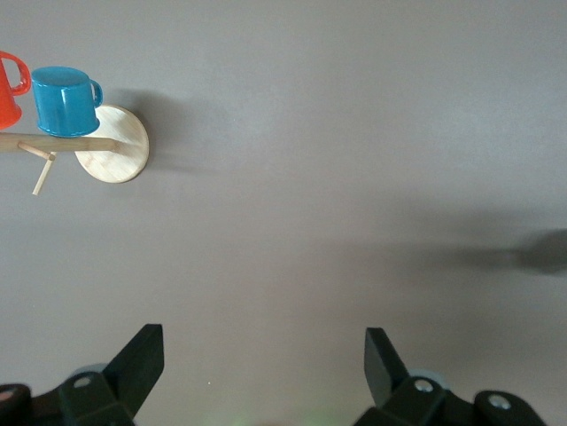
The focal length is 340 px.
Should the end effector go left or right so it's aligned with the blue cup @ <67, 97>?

Left

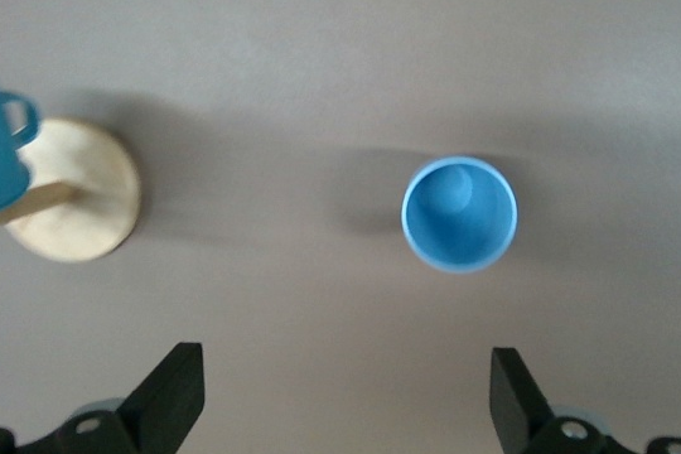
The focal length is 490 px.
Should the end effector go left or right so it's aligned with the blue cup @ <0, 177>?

Left

